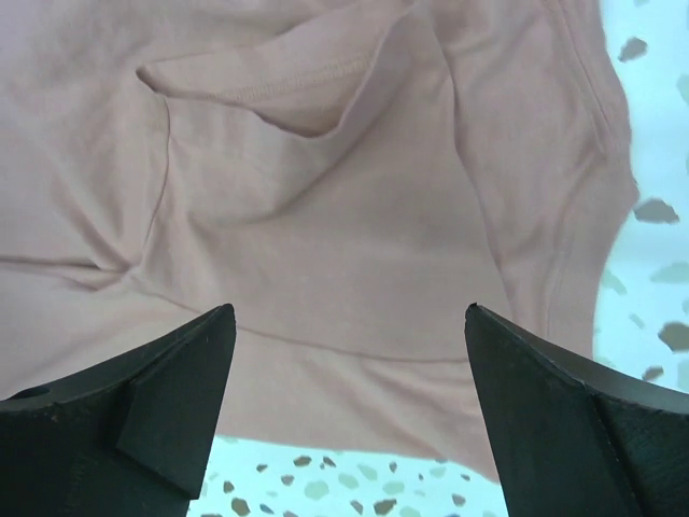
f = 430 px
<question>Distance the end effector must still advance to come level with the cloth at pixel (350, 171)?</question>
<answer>~3.6 in</answer>
